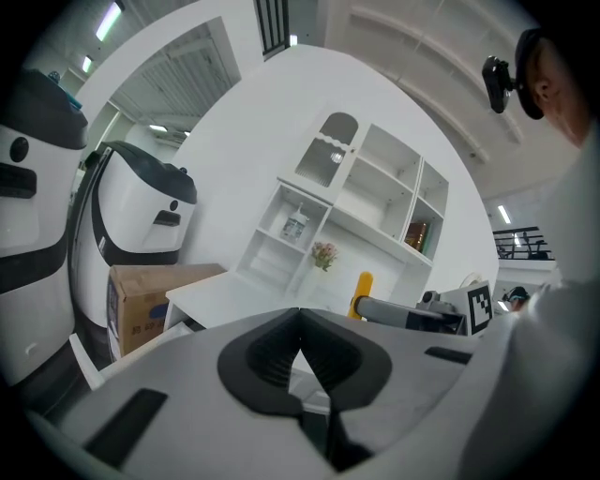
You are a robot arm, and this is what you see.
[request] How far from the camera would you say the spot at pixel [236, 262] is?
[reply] 64.3 cm
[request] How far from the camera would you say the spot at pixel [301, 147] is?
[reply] 66.0 cm
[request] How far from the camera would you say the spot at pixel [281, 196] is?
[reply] 77.6 cm
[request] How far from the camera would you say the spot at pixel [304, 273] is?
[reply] 76.8 cm
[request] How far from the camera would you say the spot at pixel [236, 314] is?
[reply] 36.7 cm
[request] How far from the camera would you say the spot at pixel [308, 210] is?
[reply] 81.7 cm
